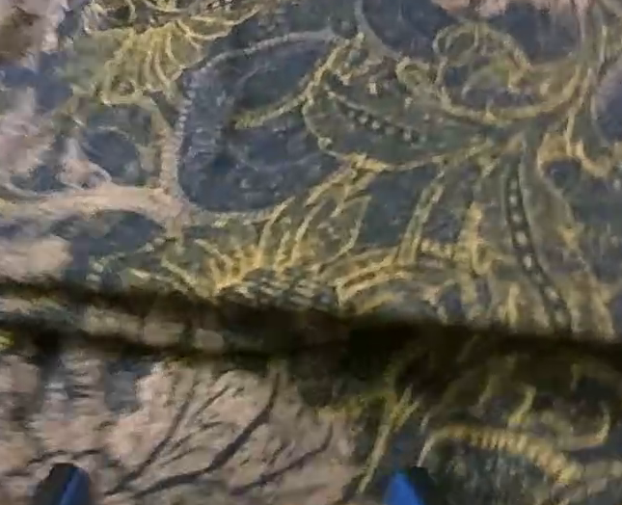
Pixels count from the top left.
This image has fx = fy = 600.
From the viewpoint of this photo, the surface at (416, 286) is 13.3 cm away.
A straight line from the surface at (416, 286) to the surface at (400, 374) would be 2.0 cm long.
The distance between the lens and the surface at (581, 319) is 12.1 cm.
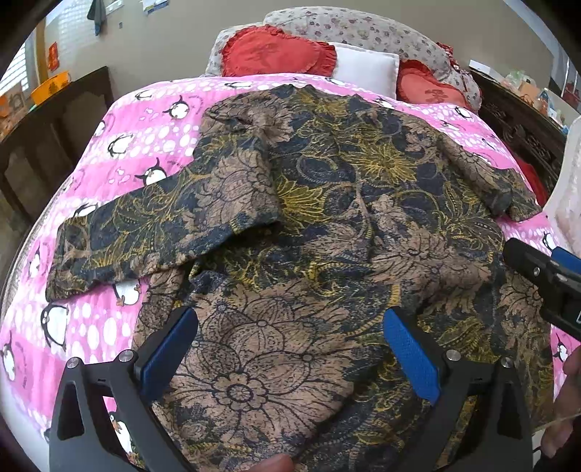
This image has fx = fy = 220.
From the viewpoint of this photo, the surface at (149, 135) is 26.2 cm away.
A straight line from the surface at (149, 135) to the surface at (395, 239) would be 36.0 cm long.
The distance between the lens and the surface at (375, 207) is 21.5 cm.
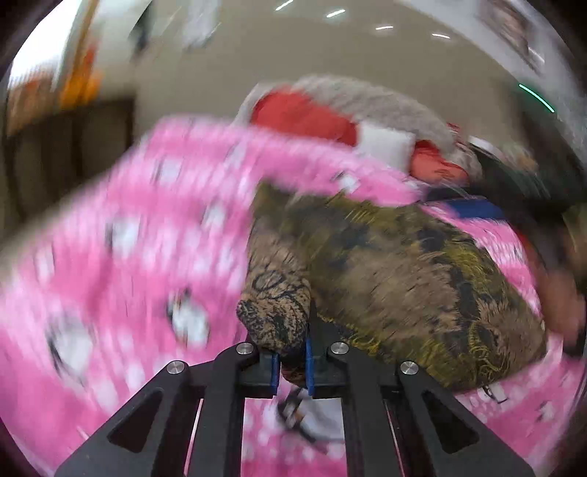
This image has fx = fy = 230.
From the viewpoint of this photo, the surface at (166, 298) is 16.1 cm away.
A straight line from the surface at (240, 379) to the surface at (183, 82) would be 161.3 cm long.
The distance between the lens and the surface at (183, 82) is 103.3 cm.
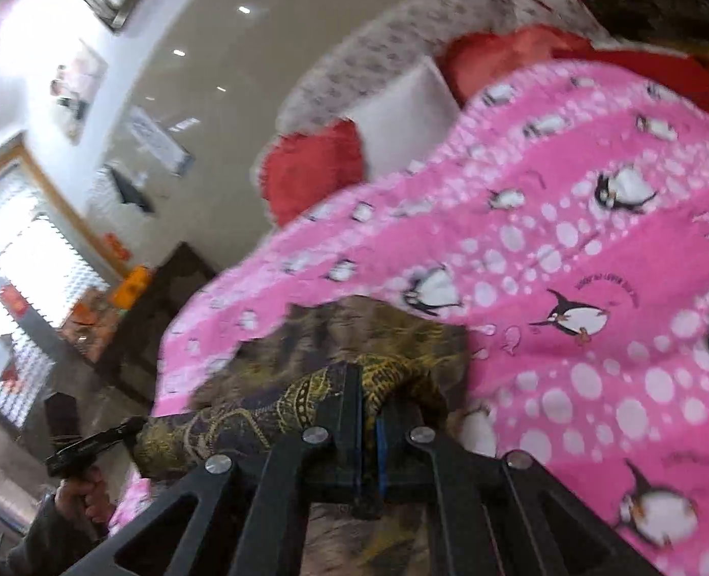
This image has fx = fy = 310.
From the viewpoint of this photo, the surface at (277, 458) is 6.9 cm away.
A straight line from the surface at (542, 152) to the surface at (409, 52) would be 69.1 cm long.
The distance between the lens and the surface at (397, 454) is 7.4 cm.
